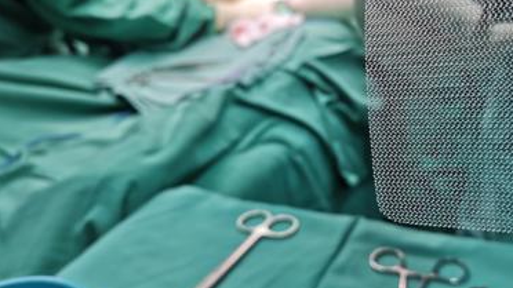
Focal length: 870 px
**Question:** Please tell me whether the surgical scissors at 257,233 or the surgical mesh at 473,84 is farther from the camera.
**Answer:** the surgical scissors

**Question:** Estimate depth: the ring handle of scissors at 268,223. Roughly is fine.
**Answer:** approximately 700 millimetres

